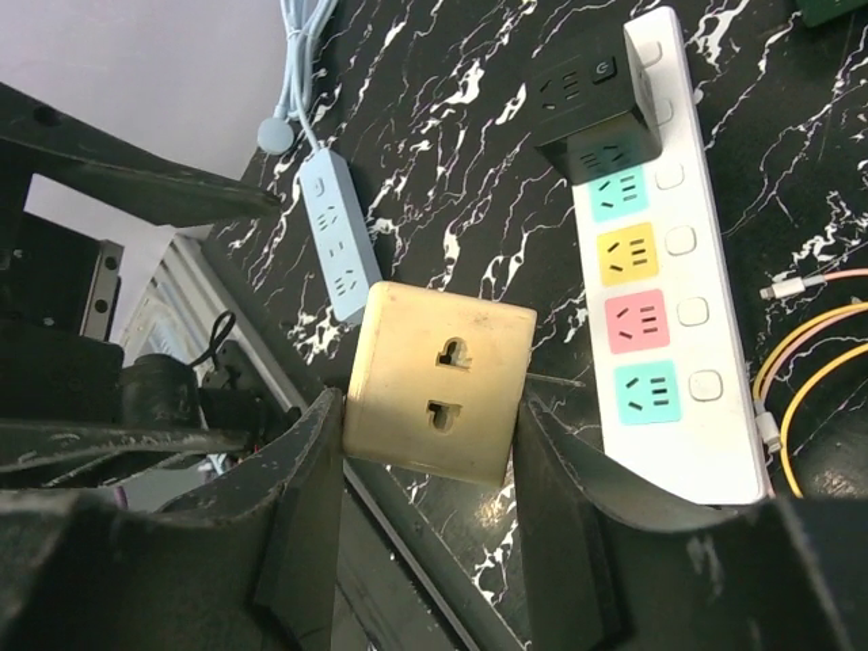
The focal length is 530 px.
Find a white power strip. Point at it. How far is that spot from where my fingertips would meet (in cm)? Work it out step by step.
Where the fingertips would meet: at (433, 400), depth ≈ 14.9 cm
White power strip: at (676, 407), depth ≈ 29.1 cm
Ahead = object depth - fingertip depth = 29.1 - 14.9 = 14.2 cm
Right of the fingertips ≈ 13.2 cm
Down from the fingertips ≈ 2.3 cm
Distance = sqrt(ahead^2 + right^2 + down^2) = sqrt(14.2^2 + 13.2^2 + 2.3^2) = 19.5 cm
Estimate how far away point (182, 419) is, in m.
0.414
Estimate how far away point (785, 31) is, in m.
0.315
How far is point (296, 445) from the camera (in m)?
0.100
